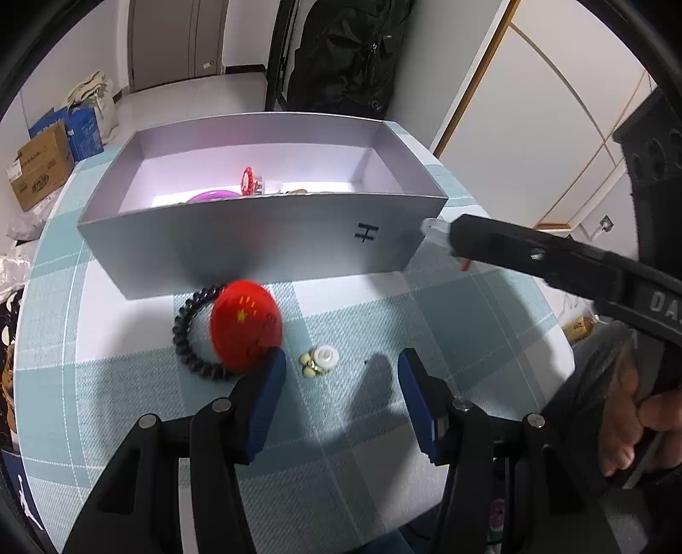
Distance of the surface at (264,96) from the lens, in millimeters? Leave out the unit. 1278
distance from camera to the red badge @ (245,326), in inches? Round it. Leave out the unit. 4
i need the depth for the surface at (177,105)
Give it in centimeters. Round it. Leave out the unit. 108
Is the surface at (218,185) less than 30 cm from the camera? Yes
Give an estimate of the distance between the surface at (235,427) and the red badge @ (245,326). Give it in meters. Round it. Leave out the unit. 0.05
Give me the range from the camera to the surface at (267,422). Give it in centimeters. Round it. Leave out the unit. 8
